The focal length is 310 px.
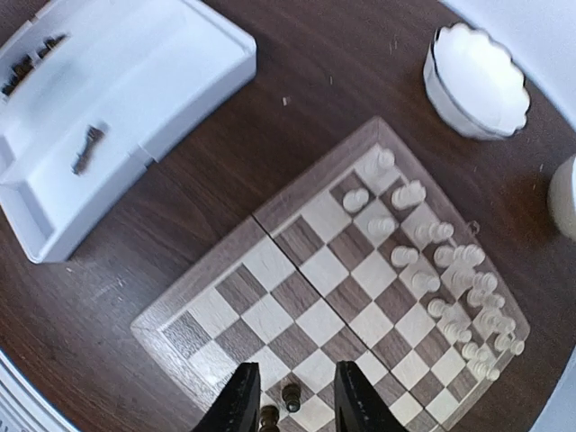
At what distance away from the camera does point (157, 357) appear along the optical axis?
0.215 m

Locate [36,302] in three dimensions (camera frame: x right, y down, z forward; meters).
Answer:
(-0.264, 0.092, 0.228)

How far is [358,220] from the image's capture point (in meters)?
0.244

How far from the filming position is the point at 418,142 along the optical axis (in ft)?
0.938

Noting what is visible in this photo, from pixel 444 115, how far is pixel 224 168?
0.229m

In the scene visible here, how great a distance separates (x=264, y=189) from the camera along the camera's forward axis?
0.870 ft

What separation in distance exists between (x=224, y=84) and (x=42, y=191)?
0.709 ft

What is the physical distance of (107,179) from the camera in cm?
21.4

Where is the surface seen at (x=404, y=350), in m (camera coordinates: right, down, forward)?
(0.097, 0.118, 0.233)

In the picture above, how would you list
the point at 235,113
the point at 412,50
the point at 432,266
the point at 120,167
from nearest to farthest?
the point at 120,167 < the point at 432,266 < the point at 235,113 < the point at 412,50

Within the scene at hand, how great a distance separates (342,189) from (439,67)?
19.2 cm

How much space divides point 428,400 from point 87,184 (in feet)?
1.252

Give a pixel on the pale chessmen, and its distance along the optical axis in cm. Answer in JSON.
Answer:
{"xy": [427, 283], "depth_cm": 23.7}

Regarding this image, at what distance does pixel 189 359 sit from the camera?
0.713 feet

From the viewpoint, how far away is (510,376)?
0.265m

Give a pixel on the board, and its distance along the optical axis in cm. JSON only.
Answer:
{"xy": [193, 298], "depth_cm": 22.4}

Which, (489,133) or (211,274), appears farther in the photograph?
(489,133)

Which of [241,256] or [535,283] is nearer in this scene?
[241,256]

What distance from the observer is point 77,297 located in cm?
23.5
